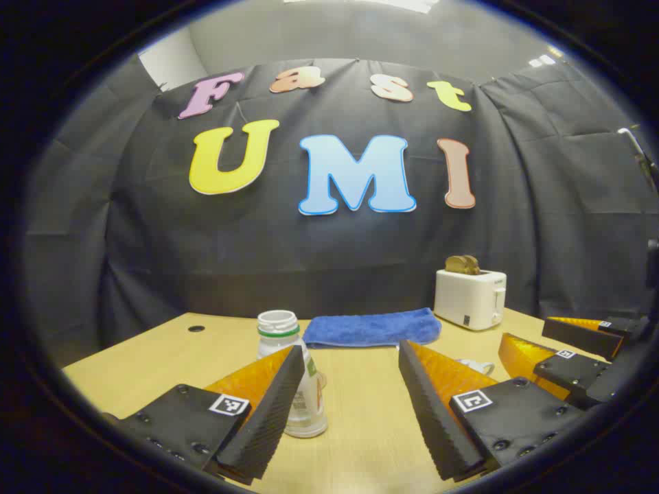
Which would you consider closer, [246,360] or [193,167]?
[246,360]

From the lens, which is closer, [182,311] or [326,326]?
[326,326]

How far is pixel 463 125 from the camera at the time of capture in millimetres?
658

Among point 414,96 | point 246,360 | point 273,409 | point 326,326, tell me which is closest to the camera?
point 273,409

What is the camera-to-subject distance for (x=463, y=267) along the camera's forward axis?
569 millimetres

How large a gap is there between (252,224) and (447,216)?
0.642 meters

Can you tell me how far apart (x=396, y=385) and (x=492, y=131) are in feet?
3.717

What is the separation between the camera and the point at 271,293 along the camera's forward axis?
2.203ft

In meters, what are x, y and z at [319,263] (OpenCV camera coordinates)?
(-0.031, 0.056, 0.667)

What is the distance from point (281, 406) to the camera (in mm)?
75

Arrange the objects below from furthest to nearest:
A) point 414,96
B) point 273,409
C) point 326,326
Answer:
point 414,96 → point 326,326 → point 273,409

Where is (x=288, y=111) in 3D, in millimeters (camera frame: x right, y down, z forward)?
(-165, -579, 673)

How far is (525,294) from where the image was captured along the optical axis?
63.1 cm

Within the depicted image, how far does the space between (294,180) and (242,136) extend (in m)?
0.309

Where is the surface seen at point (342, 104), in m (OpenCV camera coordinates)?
(0.036, -0.613, 0.668)

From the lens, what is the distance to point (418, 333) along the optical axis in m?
0.469

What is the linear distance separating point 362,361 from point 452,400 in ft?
1.344

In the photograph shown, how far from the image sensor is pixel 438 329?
47.2 cm

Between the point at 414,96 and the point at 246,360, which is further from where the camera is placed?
the point at 414,96

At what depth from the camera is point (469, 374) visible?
73 mm

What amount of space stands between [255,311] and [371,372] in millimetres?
457

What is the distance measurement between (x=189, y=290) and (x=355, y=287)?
0.605 metres

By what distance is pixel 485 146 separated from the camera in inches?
25.75
